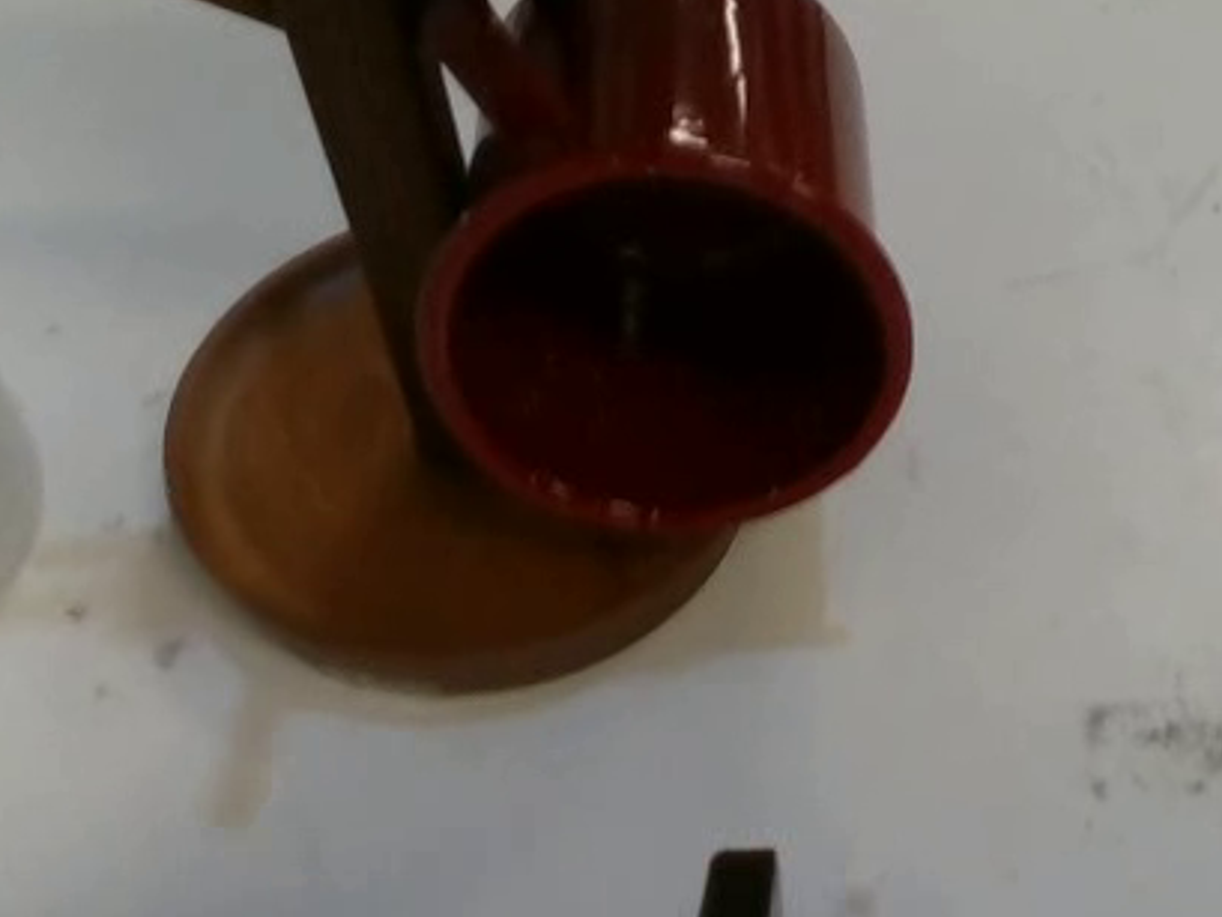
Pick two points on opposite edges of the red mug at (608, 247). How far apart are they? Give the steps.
True size ≈ 8.8 cm
Endpoints: (426, 286), (867, 192)
Size in the image = √((867 − 426)² + (286 − 192)²) = 451 px
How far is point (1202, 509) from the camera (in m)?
0.45
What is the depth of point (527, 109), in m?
0.34
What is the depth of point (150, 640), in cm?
43.9
